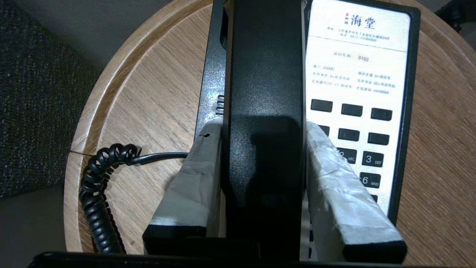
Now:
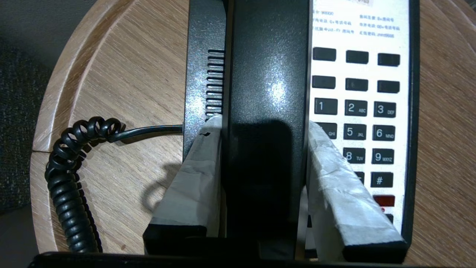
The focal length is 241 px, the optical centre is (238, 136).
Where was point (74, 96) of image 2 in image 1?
[109, 107]
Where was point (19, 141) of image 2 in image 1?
[54, 128]
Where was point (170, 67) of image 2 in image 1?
[192, 91]
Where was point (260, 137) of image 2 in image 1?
moved
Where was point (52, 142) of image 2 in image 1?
[86, 146]
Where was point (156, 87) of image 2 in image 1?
[178, 107]
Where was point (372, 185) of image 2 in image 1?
hidden
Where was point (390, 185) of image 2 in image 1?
hidden
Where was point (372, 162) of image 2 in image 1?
hidden
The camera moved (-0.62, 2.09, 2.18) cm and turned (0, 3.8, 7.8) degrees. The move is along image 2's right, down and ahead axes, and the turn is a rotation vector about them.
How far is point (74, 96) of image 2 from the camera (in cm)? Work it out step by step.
In image 1: (109, 107)
Lens distortion: small
Corrected for the turn = (109, 107) rotated by (0, -3.8, -7.8) degrees = (85, 125)
Disparity in y = 125 - 96 = 29 px
Pixels from centre = 125 - 136 = -11 px
Depth = (focal length × move down - pixels from centre × move ahead) / disparity = (241 × 2.09 - (-11) × 2.18) / 29 = (503.69 - (-23.98)) / 29 = 527.67 / 29 = 18.2 cm
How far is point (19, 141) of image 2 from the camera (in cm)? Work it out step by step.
In image 1: (54, 128)
Lens distortion: small
Corrected for the turn = (54, 128) rotated by (0, -3.8, -7.8) degrees = (28, 155)
Disparity in y = 155 - 141 = 14 px
Pixels from centre = 155 - 136 = 19 px
Depth = (focal length × move down - pixels from centre × move ahead) / disparity = (241 × 2.09 - 19 × 2.18) / 14 = (503.69 - 41.42) / 14 = 462.27 / 14 = 33.0 cm
